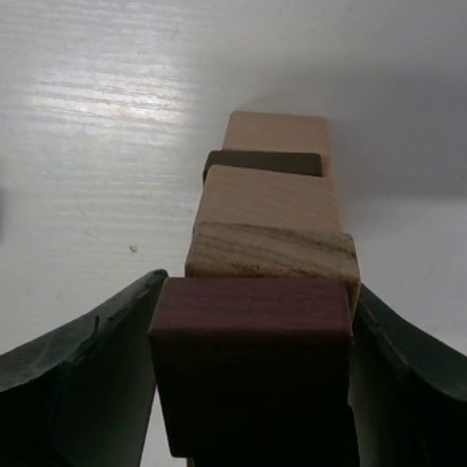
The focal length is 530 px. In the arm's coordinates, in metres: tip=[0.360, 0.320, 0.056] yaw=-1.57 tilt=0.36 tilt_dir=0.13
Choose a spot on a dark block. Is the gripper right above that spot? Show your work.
Dark block: at (249, 352)
Where the gripper would land: (250, 286)
Error right in the image: about 0.006 m
Error up in the image: about 0.035 m (as if seen from straight overhead; perspective puts the point's pixel below the landing spot)
Image right, in the arm's axes = (cos(yaw), sin(yaw)) = (cos(-1.57), sin(-1.57)) = (0.001, -1.000)
Image up, in the arm's axes = (-sin(yaw), cos(yaw)) = (1.000, 0.001)
Move = error right * image right + error up * image up = 0.006 * (0.001, -1.000) + 0.035 * (1.000, 0.001) = (0.035, -0.006) m
New position = tip + move = (0.360, 0.320) + (0.035, -0.006) = (0.395, 0.314) m
Length of the move = sqrt(0.035^2 + (-0.006)^2) = 0.036 m
Lined up (within 0.02 m)? 0.036 >= 0.02, so no
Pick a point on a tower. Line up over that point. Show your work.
Tower: at (269, 200)
Where the gripper would land: (250, 286)
Error right in the image: about 0.007 m
Error up in the image: about 0.038 m
Image right, in the arm's axes = (cos(yaw), sin(yaw)) = (cos(-1.57), sin(-1.57)) = (0.001, -1.000)
Image up, in the arm's axes = (-sin(yaw), cos(yaw)) = (1.000, 0.001)
Move = error right * image right + error up * image up = 0.007 * (0.001, -1.000) + 0.038 * (1.000, 0.001) = (0.038, -0.007) m
New position = tip + move = (0.360, 0.320) + (0.038, -0.007) = (0.398, 0.313) m
Length of the move = sqrt(0.038^2 + (-0.007)^2) = 0.039 m
Already lined up (within 0.02 m)? 0.039 >= 0.02, so no
